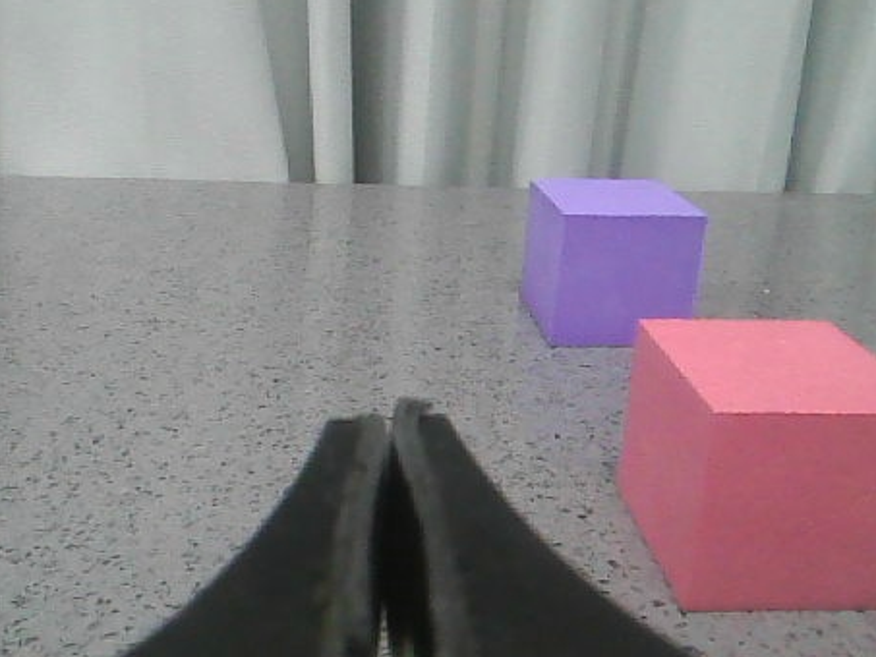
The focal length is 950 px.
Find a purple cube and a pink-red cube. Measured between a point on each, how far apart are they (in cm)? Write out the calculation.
Purple cube: at (612, 244), depth ≈ 39.4 cm
Pink-red cube: at (780, 457), depth ≈ 23.7 cm
Offset in the image plane ≈ 5.5 cm
Depth offset = 39.4 - 23.7 = 15.7 cm
Straight-line distance = √(offset in the image plane² + depth offset²) = √(5.5² + 15.7²) = 16.6 cm
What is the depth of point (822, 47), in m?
0.672
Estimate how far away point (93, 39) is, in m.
0.625
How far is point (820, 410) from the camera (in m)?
0.235
